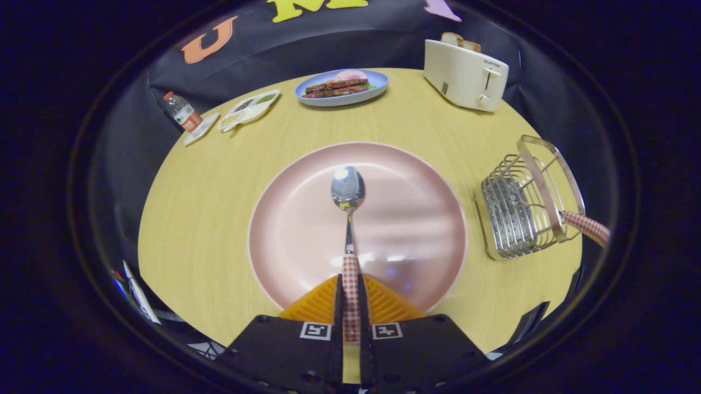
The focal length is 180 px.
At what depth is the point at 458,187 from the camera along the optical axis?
176 millimetres

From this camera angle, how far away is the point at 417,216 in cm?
15.6

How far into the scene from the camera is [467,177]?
0.599ft

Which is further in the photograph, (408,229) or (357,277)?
(408,229)

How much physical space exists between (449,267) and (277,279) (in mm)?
149

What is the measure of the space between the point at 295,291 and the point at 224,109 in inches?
25.26

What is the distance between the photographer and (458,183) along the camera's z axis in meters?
0.180

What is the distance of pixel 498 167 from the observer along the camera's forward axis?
11.6 centimetres

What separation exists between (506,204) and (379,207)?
123 millimetres

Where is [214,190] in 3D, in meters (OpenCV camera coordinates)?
(-0.217, -0.018, 0.207)

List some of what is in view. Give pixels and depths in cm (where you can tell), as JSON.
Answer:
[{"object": "counter", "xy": [208, 180], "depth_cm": 22.2}, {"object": "plate", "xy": [307, 219], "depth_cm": 16.5}, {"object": "spoon", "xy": [348, 208], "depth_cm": 16.5}, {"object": "checked handle", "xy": [589, 227]}]

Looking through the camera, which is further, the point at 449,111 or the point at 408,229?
the point at 449,111

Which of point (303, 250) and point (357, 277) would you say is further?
point (303, 250)

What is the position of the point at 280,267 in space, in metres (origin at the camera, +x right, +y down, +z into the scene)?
(-0.068, 0.070, 0.139)

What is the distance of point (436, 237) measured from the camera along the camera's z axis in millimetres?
143

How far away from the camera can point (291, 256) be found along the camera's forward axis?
0.146 metres

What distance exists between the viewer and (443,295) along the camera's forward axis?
0.105m

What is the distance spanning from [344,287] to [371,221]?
0.235 ft
